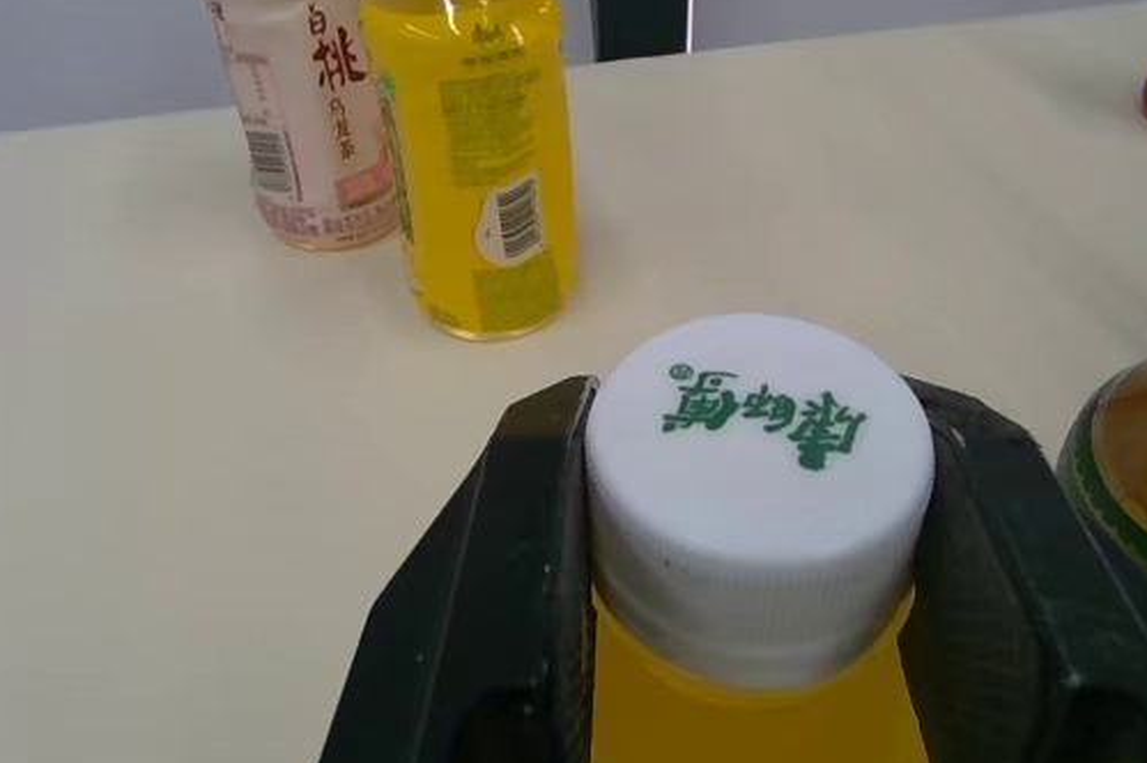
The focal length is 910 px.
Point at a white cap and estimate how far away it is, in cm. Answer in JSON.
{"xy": [757, 446], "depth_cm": 7.9}
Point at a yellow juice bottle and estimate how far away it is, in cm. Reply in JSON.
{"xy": [460, 17], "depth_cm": 26.0}
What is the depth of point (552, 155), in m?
0.30
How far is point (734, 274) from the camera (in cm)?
36.3
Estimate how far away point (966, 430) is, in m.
0.08
